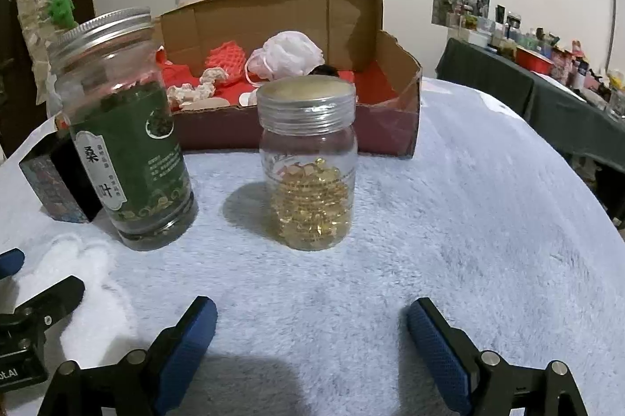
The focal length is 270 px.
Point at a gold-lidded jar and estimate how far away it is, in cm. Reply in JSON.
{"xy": [307, 115], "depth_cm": 9.2}
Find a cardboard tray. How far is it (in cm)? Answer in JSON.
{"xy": [341, 19], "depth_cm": 31.0}
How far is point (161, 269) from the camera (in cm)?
12.9
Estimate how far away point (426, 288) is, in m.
0.118
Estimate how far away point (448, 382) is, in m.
0.068
